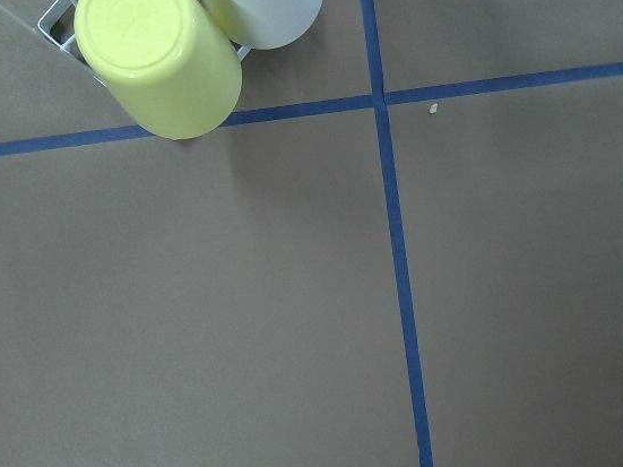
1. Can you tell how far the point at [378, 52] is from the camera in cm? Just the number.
39.5
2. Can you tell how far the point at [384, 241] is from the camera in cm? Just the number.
39.0
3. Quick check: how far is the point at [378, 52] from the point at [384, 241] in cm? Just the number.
14.1
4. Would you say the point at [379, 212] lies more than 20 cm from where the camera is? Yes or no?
yes
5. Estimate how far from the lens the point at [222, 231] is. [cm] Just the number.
39.5
